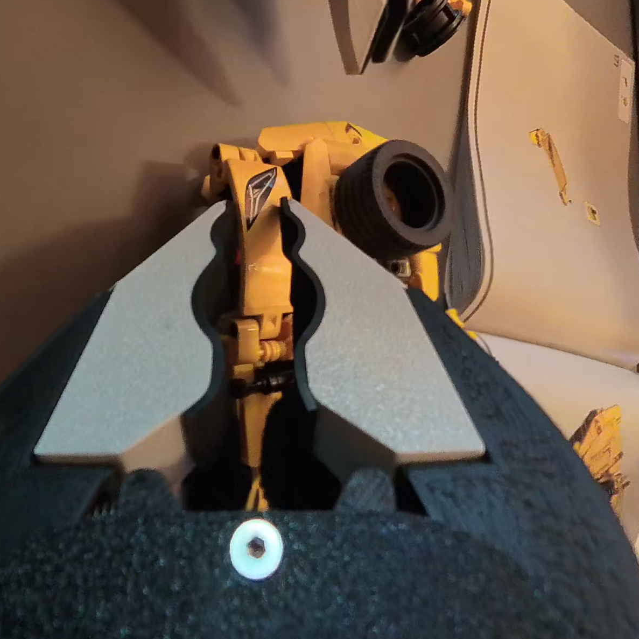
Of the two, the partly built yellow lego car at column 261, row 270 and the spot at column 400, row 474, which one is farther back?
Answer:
partly built yellow lego car at column 261, row 270
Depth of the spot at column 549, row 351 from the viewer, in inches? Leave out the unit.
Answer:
11.4
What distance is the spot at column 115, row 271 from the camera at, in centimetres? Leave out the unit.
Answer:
15.9
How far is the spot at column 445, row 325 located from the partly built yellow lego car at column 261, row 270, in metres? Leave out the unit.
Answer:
0.072
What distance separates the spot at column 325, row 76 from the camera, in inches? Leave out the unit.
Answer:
8.2
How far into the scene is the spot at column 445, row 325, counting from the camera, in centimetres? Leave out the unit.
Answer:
9.1
